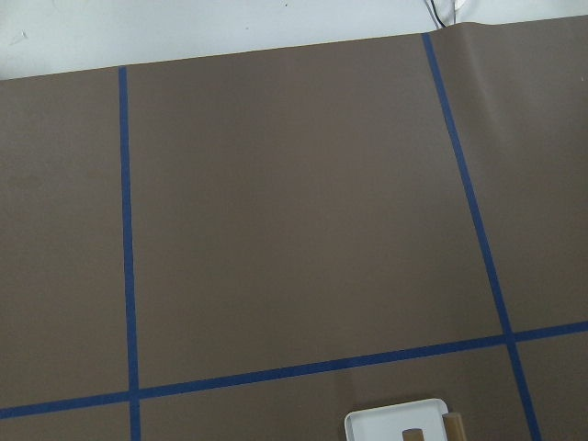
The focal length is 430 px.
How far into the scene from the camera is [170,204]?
0.500 m

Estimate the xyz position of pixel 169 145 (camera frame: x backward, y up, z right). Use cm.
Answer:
(-52.1, 9.4, -15.2)

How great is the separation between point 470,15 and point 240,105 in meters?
0.444

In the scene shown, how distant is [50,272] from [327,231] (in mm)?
313

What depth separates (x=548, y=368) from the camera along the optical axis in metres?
0.453

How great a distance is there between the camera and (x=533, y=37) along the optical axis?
571 millimetres

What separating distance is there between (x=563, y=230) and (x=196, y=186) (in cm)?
43.3

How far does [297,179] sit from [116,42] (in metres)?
0.412

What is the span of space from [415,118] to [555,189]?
0.186 m

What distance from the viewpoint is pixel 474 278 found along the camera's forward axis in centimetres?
47.9

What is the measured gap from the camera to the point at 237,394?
443 mm

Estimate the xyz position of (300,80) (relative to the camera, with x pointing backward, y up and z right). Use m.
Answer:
(-0.549, 0.183, 0.008)

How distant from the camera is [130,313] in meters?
0.464

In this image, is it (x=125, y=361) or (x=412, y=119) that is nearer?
(x=125, y=361)

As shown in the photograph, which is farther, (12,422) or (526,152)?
(526,152)

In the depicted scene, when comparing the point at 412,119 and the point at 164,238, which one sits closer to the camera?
the point at 164,238

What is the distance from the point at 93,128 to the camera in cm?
52.6

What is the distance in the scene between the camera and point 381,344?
0.458 metres

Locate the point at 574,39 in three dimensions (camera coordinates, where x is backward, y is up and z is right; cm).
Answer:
(-57.1, 24.8, 37.7)

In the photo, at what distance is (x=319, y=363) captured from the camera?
452 millimetres

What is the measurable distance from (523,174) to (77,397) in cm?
55.9
